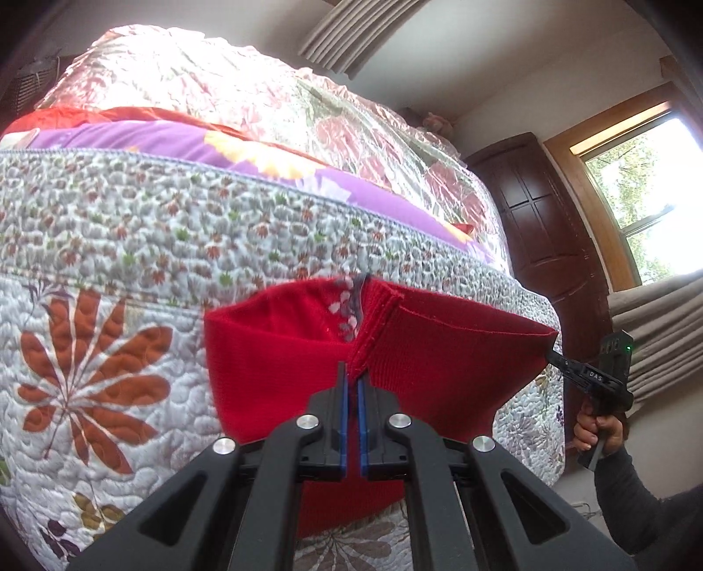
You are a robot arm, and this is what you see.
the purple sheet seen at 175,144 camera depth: 0.232 m.
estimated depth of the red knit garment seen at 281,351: 0.256 m.
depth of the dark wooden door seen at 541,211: 1.131 m.
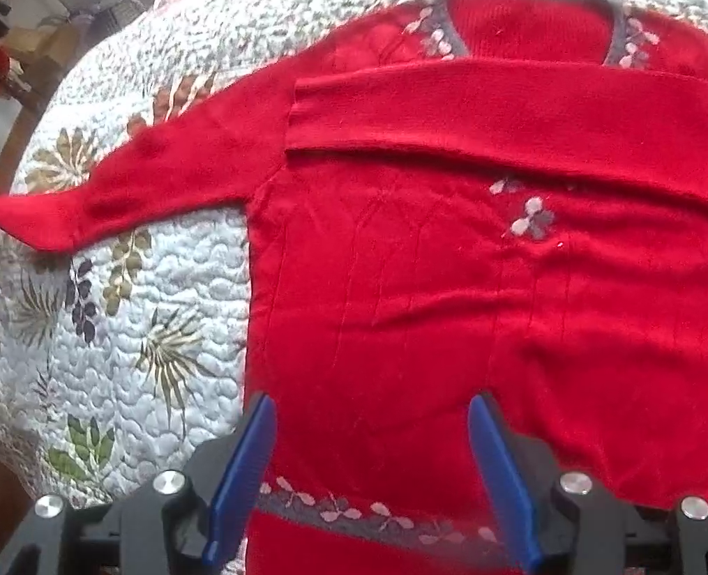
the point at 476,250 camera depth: 0.285 m.
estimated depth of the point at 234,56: 0.408 m.
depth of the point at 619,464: 0.220 m.
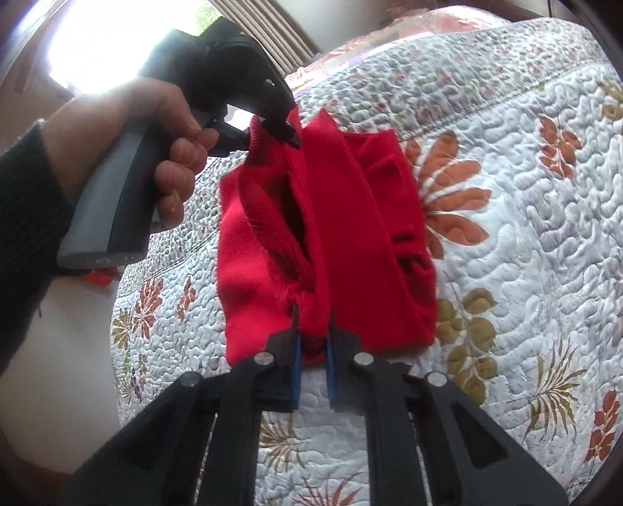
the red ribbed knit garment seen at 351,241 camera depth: 0.204 m.
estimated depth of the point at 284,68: 1.248 m.
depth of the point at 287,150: 0.194 m.
